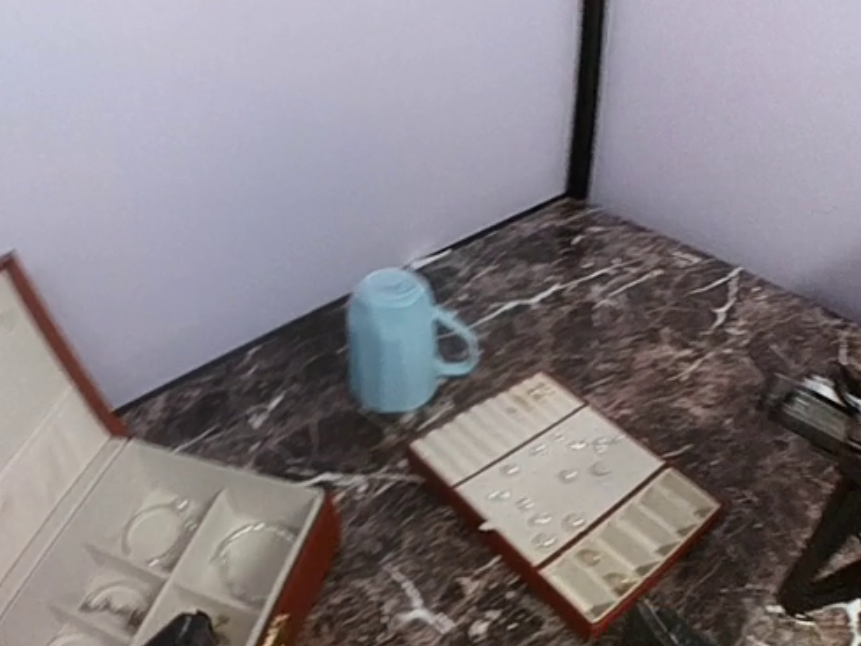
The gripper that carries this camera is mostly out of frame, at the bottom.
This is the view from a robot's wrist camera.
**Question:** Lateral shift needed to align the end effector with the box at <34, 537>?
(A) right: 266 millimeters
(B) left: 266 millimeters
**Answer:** (B)

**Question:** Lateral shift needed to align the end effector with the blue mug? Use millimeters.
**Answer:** left: 16 millimeters

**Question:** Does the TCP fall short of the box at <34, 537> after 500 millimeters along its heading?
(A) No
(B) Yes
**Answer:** (A)

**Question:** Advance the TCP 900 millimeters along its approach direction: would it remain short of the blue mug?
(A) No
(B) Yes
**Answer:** (A)

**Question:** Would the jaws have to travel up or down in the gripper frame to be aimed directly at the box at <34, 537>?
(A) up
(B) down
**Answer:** (B)

